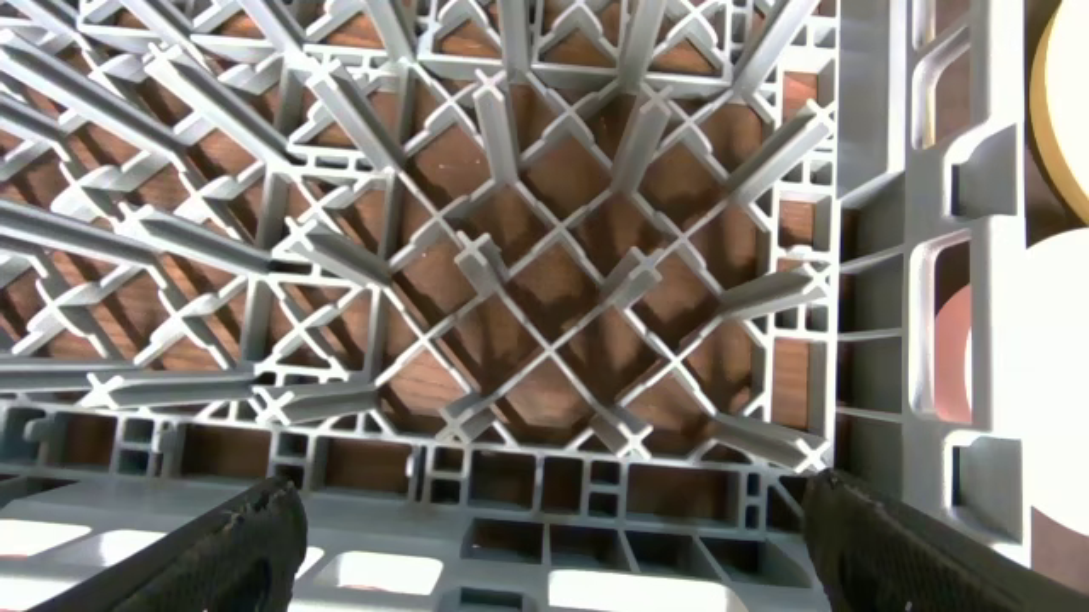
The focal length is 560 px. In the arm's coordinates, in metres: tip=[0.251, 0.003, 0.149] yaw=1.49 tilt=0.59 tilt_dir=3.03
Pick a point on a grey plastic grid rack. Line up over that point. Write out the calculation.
Grey plastic grid rack: at (848, 153)
Spot straight below the gripper: (537, 429)
Error right in the picture ≈ 0.136 m
Error up in the picture ≈ 0.122 m
Picture right, in the arm's axes = (cos(yaw), sin(yaw)) = (cos(1.49), sin(1.49)) = (0.081, 0.997)
Picture up, in the arm's axes = (-sin(yaw), cos(yaw)) = (-0.997, 0.081)
Move = error right × picture right + error up × picture up = 0.136 × (0.081, 0.997) + 0.122 × (-0.997, 0.081) = (-0.111, 0.145) m
Goal = tip + move = (0.251, 0.003) + (-0.111, 0.145) = (0.140, 0.148) m
Length of the move = √((-0.111)² + 0.145²) = 0.183 m
Lined up already (within 0.02 m)? 0.183 ≥ 0.02, so no
